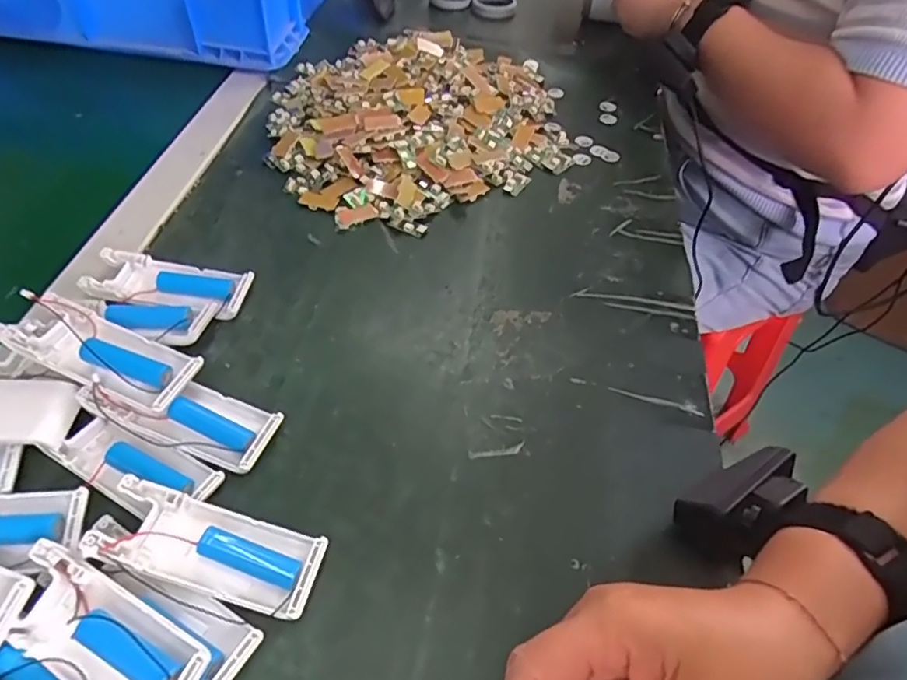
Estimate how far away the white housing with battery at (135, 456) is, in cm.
31.5
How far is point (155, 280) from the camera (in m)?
0.401
